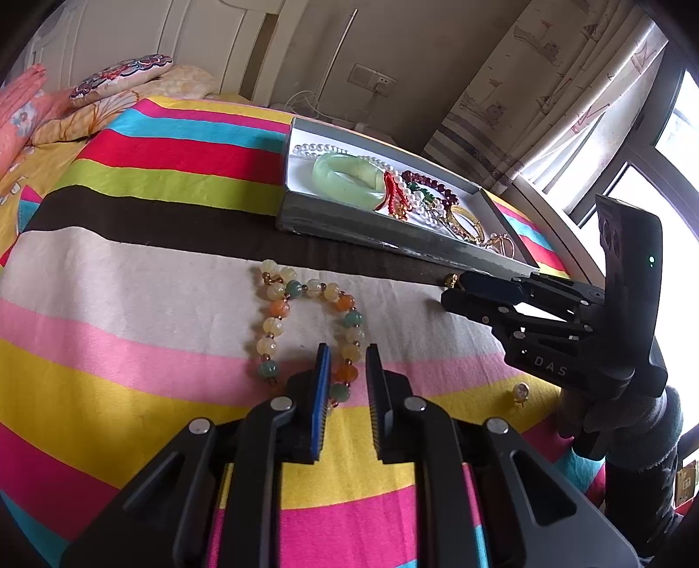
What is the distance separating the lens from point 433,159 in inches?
31.80

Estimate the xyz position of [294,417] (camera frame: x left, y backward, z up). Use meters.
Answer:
(0.017, -0.076, -0.041)

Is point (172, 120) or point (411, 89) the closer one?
point (172, 120)

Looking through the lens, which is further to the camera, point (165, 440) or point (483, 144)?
point (483, 144)

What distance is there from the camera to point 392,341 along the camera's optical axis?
15.6 centimetres

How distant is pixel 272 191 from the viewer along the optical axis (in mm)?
203

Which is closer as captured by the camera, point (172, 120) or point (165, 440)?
point (165, 440)

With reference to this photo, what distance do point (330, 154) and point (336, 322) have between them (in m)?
0.170

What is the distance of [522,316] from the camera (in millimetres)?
136

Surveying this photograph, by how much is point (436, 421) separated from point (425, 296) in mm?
132

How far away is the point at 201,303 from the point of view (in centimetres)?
12.3

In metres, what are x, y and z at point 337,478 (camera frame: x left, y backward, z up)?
(0.005, -0.096, -0.083)

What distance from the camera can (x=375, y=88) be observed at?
0.847 m

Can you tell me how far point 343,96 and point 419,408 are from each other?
43.79 inches

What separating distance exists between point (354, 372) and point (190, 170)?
0.665 ft

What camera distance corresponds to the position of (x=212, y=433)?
6.3cm

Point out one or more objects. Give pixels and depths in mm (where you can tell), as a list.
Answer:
- bedspread [131, 306]: 103 mm
- small earring [521, 392]: 157 mm
- bead bracelet [306, 323]

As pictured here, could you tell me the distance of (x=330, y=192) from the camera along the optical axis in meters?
0.213
